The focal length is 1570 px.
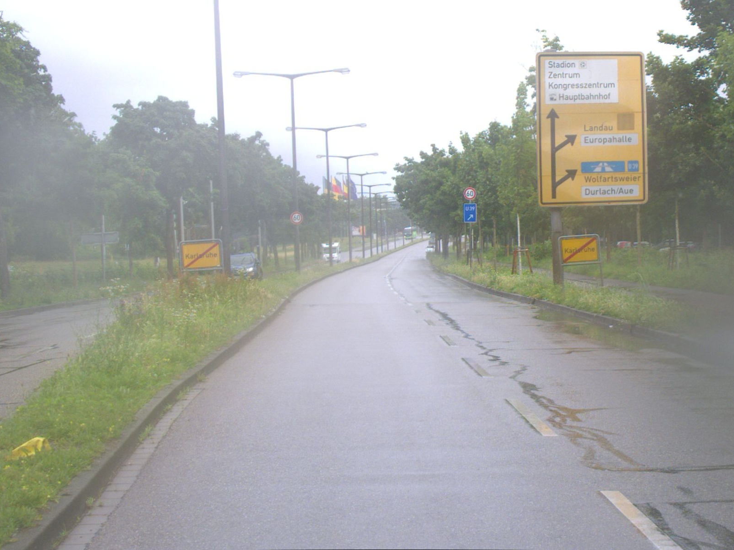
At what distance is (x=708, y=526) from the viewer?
27.5ft

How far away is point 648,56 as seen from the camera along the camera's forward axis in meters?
43.5

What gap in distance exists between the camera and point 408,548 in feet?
25.8

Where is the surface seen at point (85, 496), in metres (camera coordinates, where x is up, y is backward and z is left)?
(-1.24, -8.89, 1.59)

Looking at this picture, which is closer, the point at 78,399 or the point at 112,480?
the point at 112,480

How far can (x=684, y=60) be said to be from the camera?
45.2m

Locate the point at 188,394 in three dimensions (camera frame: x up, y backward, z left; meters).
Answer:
(-1.19, -15.78, 1.79)

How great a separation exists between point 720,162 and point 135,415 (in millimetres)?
33969

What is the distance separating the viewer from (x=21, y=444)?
430 inches

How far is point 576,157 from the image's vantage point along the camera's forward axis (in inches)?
1716

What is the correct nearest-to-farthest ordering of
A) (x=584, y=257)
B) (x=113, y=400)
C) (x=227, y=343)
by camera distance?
(x=113, y=400), (x=227, y=343), (x=584, y=257)

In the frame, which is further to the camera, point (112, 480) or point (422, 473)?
point (422, 473)

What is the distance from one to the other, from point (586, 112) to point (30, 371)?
26.2 meters

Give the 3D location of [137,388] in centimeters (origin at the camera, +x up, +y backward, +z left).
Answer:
(-104, -1448, 211)

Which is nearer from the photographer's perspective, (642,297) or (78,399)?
(78,399)

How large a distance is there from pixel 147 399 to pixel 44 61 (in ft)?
140

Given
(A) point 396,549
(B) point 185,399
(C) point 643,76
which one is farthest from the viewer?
(C) point 643,76

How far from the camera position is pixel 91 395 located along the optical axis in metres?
13.7

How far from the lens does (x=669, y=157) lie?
45.0m

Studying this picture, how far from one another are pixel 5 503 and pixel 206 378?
928 centimetres

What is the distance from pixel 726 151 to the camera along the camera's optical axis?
44.0 m

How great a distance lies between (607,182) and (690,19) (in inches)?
195

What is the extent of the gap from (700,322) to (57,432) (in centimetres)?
1512
